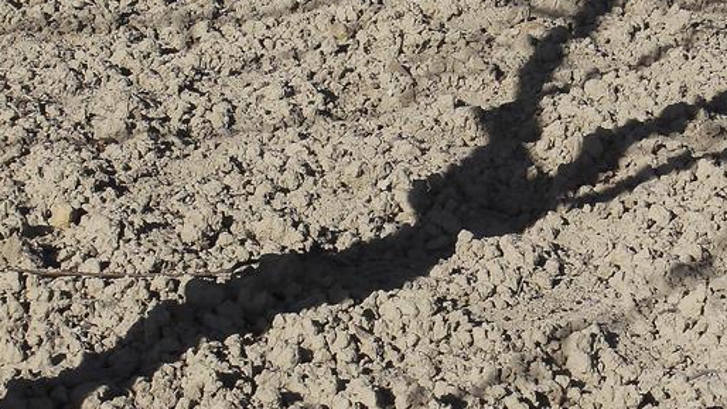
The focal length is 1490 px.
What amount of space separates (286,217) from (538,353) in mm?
926

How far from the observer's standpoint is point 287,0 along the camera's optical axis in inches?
219

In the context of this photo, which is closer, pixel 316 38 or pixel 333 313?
pixel 333 313

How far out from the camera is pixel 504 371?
3.93 m

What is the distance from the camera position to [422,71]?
5143 mm

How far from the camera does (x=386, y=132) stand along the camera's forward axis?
16.0ft

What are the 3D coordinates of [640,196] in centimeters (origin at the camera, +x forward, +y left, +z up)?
(453, -85, 3)

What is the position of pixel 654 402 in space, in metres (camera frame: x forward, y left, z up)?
(3.87, -0.76, -0.52)

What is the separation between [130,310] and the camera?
4115 millimetres

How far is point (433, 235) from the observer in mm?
4475

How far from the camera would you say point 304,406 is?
3.86 meters

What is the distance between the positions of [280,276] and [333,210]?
38 centimetres

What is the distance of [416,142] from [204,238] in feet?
2.65

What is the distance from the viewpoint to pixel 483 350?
13.2 feet

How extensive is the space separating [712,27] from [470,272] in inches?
60.9

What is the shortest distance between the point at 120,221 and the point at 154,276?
0.27m

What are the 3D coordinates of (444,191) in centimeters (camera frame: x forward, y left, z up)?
(459, -25, 4)

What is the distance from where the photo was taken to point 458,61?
5133 millimetres

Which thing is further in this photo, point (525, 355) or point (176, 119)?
point (176, 119)

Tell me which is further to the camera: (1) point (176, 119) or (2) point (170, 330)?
(1) point (176, 119)

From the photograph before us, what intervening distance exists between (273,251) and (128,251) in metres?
0.41
